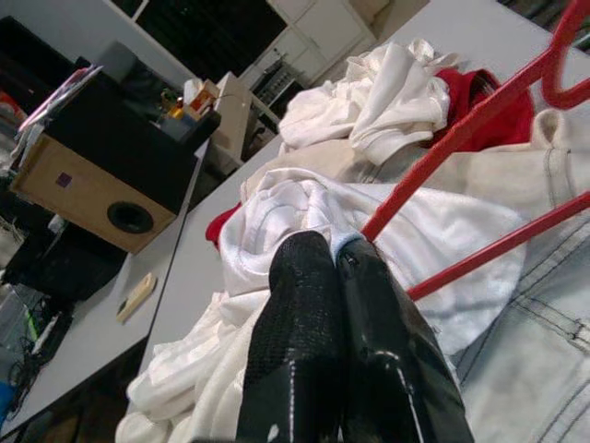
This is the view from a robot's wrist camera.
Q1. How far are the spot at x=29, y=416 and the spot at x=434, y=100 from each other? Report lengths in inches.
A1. 43.2 in

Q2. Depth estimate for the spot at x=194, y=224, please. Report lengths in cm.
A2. 82.1 cm

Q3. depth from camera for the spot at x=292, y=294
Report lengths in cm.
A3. 6.9 cm

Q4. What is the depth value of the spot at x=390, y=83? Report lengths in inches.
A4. 13.9 in

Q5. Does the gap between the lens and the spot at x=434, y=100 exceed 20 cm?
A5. yes

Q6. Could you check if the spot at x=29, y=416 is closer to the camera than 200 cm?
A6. yes

